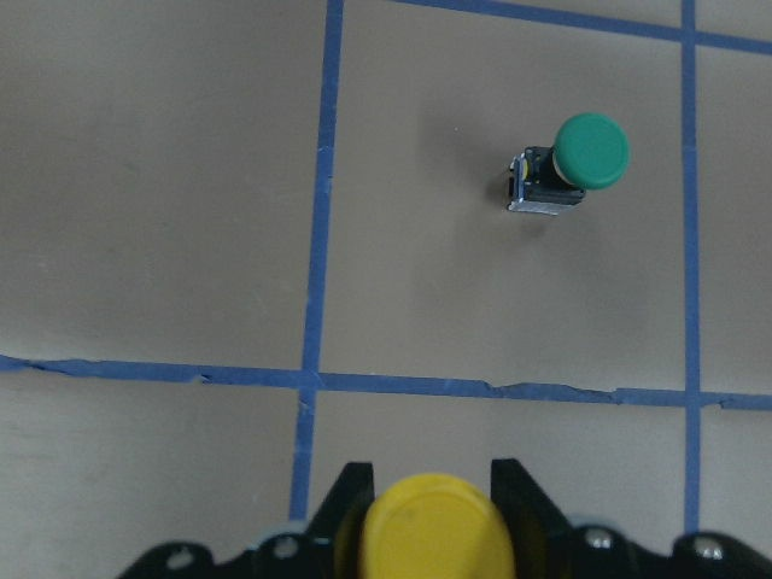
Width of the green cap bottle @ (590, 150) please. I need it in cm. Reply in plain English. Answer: I'd estimate 3.7 cm.
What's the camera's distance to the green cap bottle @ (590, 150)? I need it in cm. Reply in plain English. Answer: About 27.5 cm from the camera.
